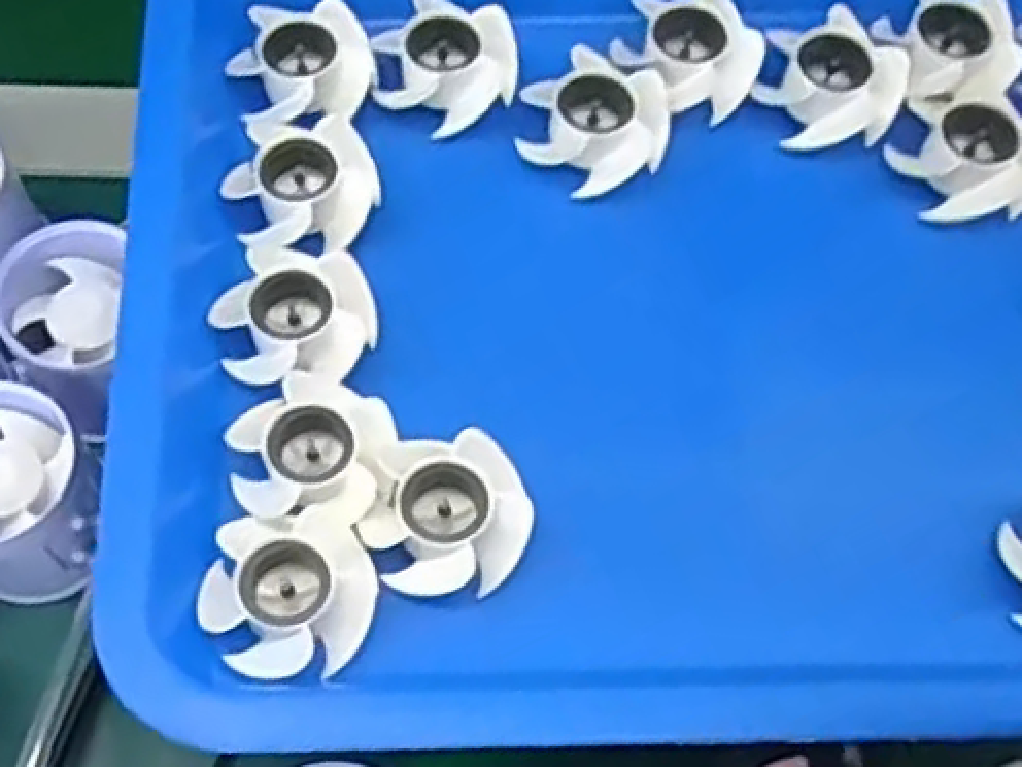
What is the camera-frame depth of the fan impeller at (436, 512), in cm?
31.4
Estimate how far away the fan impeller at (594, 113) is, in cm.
36.2
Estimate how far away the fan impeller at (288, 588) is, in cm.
30.6
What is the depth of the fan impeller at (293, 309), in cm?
33.6
